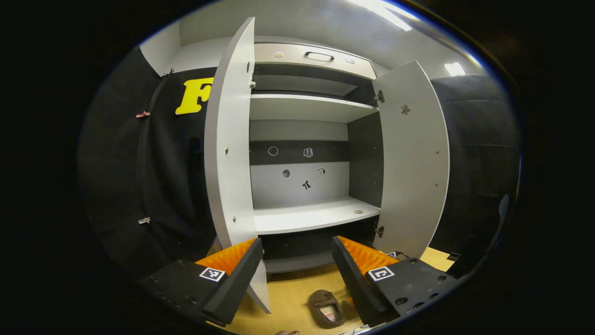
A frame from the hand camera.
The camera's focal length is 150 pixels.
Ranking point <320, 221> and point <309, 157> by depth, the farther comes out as point <309, 157>.
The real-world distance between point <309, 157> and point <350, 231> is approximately 477 millimetres.
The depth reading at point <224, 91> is 138 millimetres.
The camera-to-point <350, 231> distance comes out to 661 millimetres.
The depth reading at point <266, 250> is 529 millimetres.
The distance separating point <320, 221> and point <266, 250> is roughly 296 millimetres.
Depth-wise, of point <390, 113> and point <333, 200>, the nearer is point <390, 113>.
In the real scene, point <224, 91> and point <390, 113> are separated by 497 millimetres, point to point.
